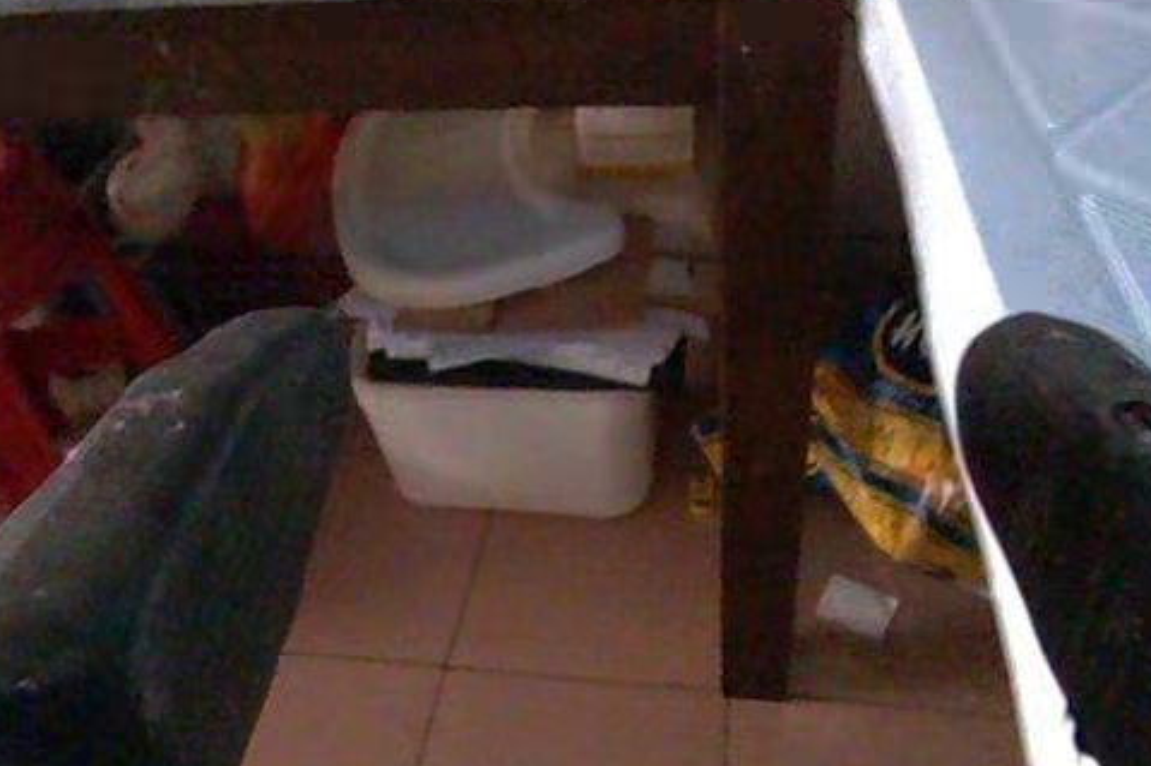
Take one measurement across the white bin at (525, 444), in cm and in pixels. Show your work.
True size ≈ 28.8 cm
Edges: (366, 413), (651, 470)
Apparent size = √((651 − 366)² + (470 − 413)²) = 291 px
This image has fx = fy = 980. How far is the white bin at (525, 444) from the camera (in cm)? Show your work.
Depth = focal length × true size / apparent size = 980 × 28.8 / 291 = 97.0 cm
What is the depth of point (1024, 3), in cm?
35.4
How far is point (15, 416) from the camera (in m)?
0.84
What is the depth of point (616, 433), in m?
0.93
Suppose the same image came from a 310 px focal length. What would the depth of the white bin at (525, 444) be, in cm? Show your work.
Depth = focal length × true size / apparent size = 310 × 28.8 / 291 = 30.7 cm
